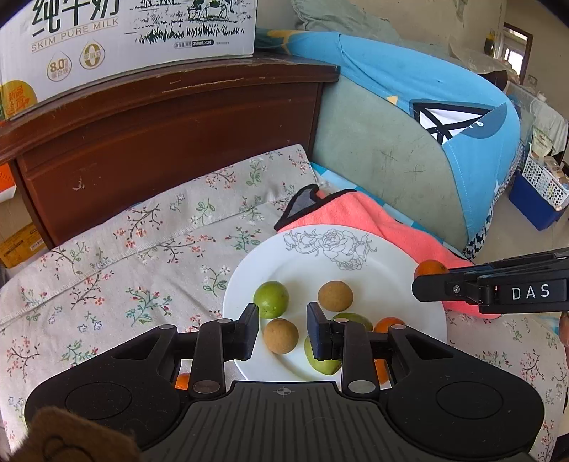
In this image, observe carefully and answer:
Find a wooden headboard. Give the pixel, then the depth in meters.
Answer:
[160,124], 0.250 meters

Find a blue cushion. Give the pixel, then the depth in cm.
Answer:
[426,106], 27.8 cm

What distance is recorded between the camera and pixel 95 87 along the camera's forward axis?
0.181m

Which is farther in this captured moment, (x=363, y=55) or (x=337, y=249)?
(x=363, y=55)

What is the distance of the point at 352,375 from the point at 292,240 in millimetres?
212

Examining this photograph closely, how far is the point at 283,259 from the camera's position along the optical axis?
26.0 centimetres

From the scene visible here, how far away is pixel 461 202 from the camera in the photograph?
298 millimetres

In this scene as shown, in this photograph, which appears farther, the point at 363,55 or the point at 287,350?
the point at 363,55

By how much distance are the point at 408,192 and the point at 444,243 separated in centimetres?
9.3

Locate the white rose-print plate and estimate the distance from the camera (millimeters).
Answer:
(355, 269), 262 millimeters

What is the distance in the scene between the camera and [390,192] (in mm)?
390

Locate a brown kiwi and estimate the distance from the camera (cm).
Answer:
(280, 336), 18.7 cm

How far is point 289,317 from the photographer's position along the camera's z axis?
221 mm

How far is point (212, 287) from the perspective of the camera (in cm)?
24.1

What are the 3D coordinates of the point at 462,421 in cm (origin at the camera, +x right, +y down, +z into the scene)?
(3.9, 3.8, 3.8)

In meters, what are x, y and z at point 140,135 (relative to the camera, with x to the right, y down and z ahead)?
(-0.158, -0.120, 0.241)

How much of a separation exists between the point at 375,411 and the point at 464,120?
0.344 m

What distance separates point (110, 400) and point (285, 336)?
0.490 ft

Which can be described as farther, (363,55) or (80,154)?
(363,55)

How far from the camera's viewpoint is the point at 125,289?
0.228 meters

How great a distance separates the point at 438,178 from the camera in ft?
1.028

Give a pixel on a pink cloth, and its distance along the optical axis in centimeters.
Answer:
[355, 213], 30.1 centimeters

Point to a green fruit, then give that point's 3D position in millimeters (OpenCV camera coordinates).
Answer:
(271, 299), at (-11, 42, 204)
